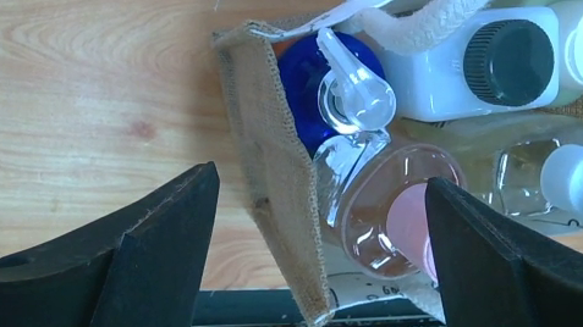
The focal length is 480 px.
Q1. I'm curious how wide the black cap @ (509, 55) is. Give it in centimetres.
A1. 3.7 cm

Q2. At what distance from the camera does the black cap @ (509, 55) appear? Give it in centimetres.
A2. 18.6 cm

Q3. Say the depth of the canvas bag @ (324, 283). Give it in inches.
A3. 8.0 in

